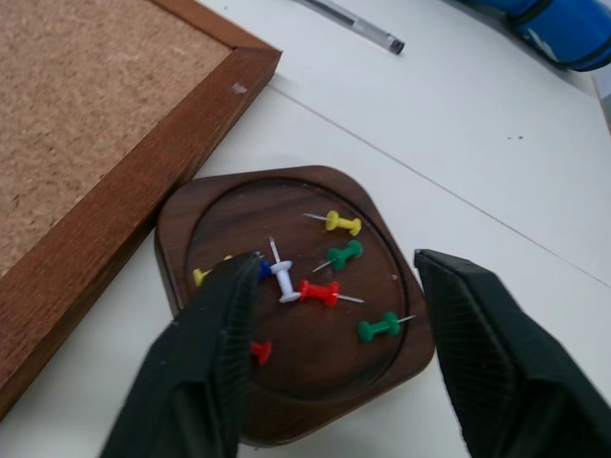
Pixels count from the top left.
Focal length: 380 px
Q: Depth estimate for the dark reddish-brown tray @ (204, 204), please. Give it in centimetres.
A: 13.0 centimetres
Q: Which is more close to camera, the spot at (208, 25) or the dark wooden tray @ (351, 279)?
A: The dark wooden tray @ (351, 279)
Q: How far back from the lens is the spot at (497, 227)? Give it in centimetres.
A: 22.3 centimetres
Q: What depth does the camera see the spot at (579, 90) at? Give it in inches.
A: 15.4 inches
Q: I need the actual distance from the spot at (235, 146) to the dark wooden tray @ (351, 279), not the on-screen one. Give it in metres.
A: 0.075 metres
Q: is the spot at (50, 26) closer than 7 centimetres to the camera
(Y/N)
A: N
